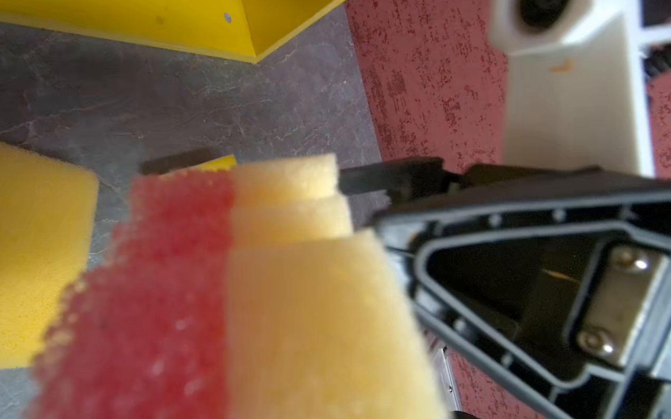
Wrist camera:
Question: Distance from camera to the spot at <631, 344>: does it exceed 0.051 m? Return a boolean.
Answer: True

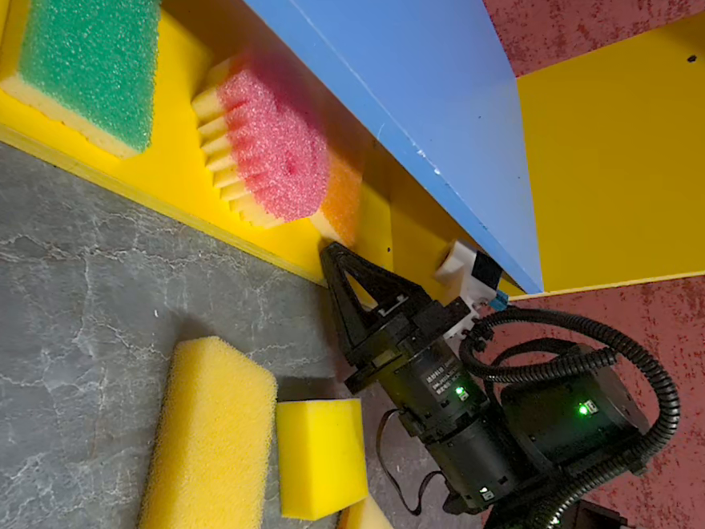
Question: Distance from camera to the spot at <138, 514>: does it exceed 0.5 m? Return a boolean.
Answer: False

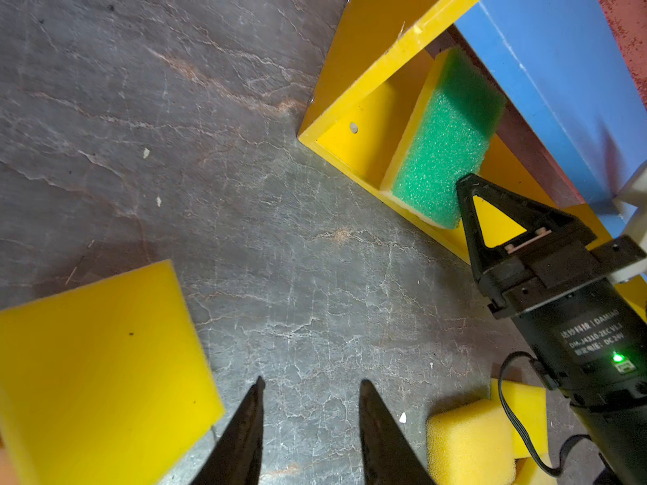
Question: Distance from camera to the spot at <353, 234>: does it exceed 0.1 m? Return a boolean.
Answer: True

